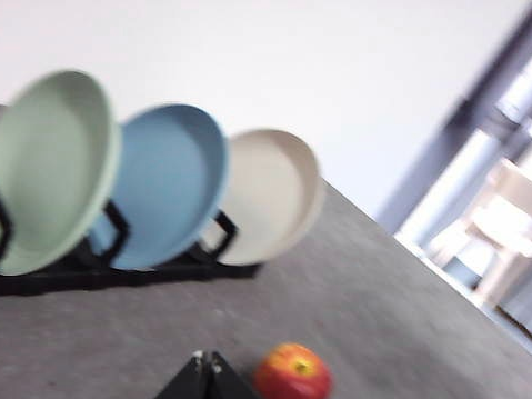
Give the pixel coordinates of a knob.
Can't see any knob
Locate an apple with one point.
(293, 381)
